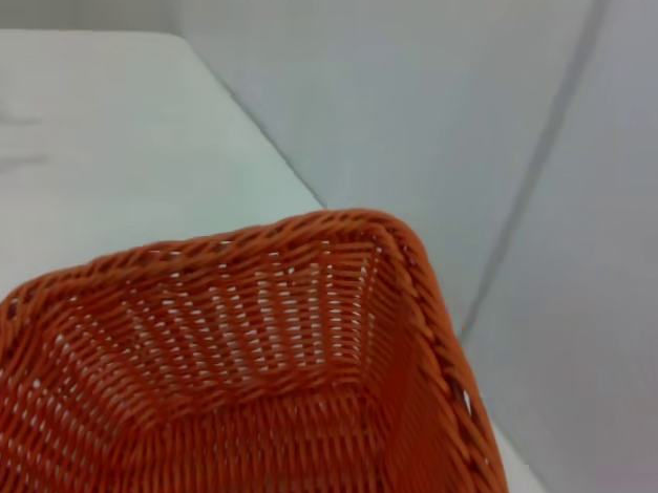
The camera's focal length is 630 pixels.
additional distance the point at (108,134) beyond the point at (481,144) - 0.252m.
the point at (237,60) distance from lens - 0.687m.
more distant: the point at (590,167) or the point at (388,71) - The point at (388,71).
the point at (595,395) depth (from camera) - 0.327m.
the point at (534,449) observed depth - 0.373m.
